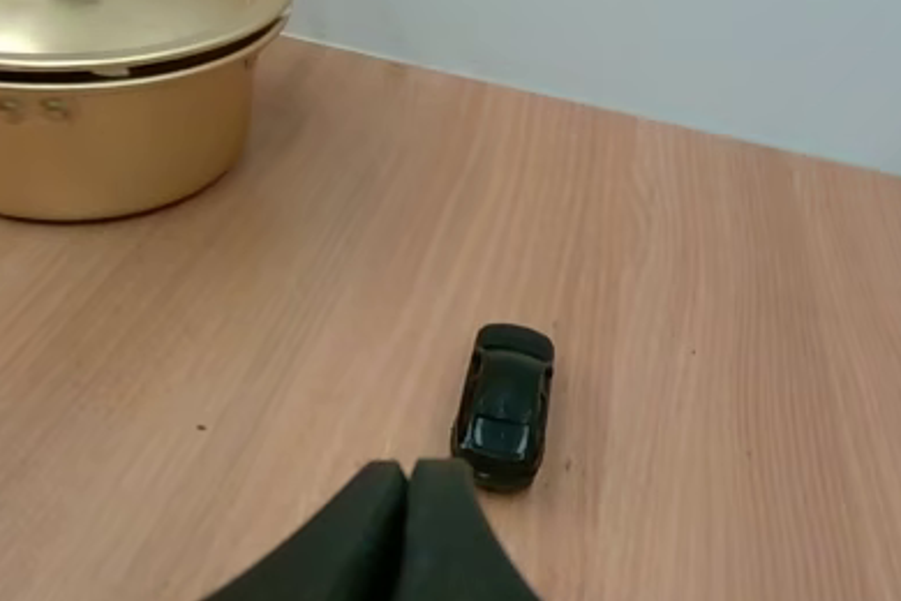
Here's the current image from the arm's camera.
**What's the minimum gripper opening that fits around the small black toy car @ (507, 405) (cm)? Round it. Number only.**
3

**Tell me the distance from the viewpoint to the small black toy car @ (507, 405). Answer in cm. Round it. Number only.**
27

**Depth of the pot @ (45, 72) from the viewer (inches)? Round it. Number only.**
11

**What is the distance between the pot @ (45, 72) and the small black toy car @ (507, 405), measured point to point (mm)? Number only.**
179

